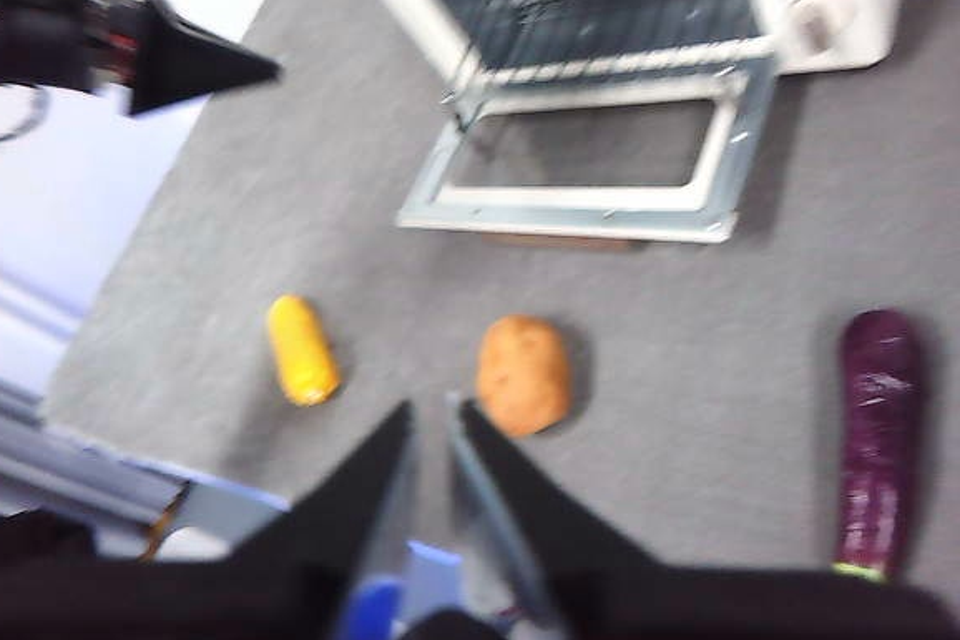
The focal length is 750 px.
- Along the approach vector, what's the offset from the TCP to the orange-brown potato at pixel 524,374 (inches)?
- Looks like 12.8 inches.
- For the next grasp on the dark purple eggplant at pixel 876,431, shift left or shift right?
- My answer: right.
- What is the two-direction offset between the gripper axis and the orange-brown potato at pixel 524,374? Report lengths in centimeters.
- The gripper should go 5.6 centimeters right and 17.3 centimeters down.
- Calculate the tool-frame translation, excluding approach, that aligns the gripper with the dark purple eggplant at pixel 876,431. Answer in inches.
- Go 8.8 inches right and 5.6 inches down.
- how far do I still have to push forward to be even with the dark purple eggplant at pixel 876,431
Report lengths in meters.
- Estimated 0.213 meters.
